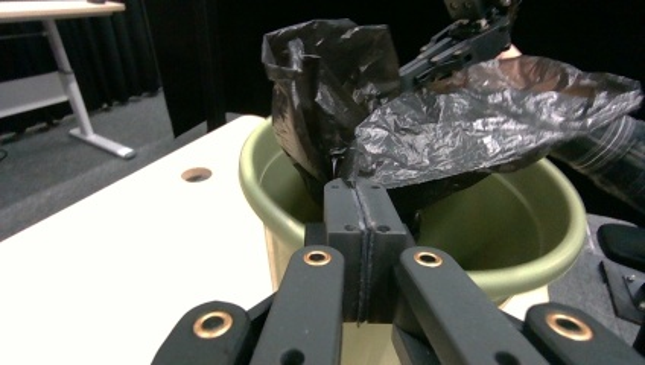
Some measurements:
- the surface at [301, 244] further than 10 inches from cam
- no
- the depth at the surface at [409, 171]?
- Measured from the camera, the surface at [409, 171] is 5.6 inches away.
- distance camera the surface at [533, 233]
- The surface at [533, 233] appears at a camera distance of 8.6 inches.
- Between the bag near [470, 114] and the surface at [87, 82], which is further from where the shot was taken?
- Of the surface at [87, 82] and the bag near [470, 114], the more distant from the viewpoint is the surface at [87, 82].
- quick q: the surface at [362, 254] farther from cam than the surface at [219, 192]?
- no
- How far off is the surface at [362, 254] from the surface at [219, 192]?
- The vector from the surface at [219, 192] to the surface at [362, 254] has a length of 17.9 inches.
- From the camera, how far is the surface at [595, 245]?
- Seen from the camera, the surface at [595, 245] lies at a depth of 57.1 inches.
